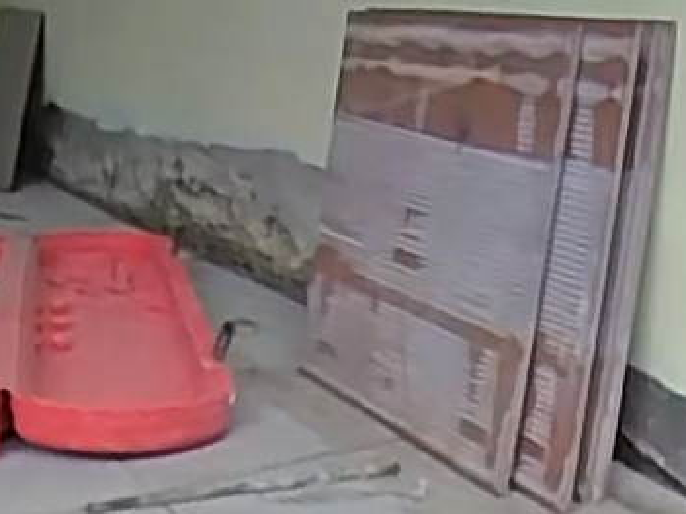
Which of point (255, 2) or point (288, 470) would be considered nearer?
point (288, 470)

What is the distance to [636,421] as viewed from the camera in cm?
113.1

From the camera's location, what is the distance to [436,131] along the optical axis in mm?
1219

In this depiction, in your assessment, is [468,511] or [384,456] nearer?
[468,511]

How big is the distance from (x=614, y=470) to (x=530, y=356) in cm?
15.9

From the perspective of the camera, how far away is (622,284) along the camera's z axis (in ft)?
3.47

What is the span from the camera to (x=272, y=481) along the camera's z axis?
3.785 ft

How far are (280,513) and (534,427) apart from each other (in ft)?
0.73

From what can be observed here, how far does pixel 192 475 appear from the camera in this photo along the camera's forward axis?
1.17 meters

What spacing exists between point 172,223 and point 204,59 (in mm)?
330

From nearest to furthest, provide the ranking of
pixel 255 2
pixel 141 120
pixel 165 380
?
pixel 165 380, pixel 255 2, pixel 141 120

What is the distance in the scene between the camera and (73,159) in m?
2.56

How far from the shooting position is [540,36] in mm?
1085

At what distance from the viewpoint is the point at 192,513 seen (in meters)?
1.10

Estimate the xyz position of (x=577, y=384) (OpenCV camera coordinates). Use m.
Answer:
(0.191, 0.103, 1.063)

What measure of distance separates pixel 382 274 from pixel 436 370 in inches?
5.64

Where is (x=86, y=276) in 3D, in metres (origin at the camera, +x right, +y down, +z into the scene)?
(-0.348, 0.026, 1.779)

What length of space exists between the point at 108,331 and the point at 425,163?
20.11 inches

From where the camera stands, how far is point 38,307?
160.3cm

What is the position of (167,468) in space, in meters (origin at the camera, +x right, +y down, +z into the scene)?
(-0.158, 0.189, 1.177)

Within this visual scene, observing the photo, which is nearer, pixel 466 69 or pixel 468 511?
pixel 468 511

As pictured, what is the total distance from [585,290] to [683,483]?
190mm

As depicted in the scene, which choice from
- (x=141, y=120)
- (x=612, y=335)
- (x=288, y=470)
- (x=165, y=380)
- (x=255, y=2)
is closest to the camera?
(x=612, y=335)
